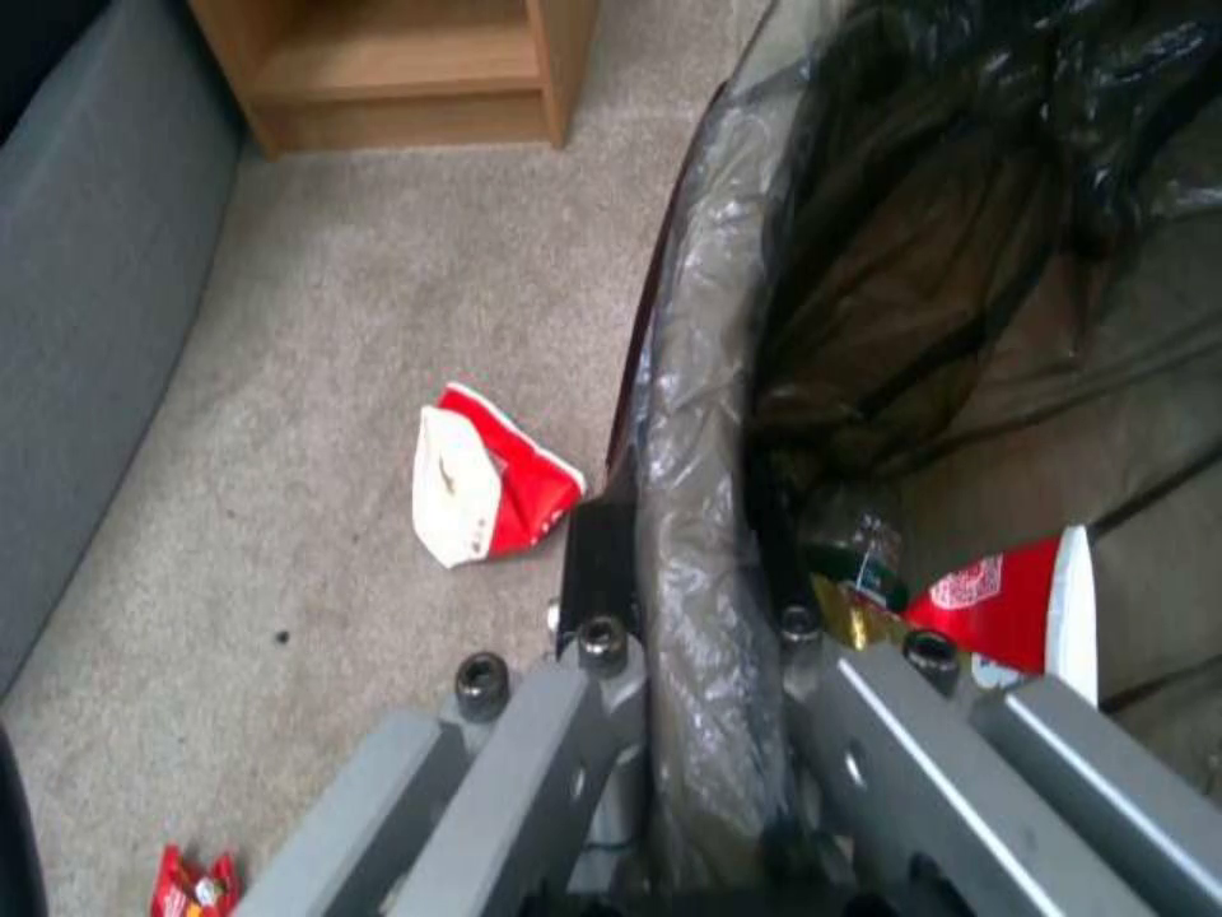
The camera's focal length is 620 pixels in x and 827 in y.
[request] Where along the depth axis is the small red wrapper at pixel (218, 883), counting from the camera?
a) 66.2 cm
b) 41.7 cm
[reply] b) 41.7 cm
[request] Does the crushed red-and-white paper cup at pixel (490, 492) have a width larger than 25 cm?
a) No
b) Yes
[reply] a) No
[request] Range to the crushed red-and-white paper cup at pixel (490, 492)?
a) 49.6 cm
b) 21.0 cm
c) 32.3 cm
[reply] a) 49.6 cm
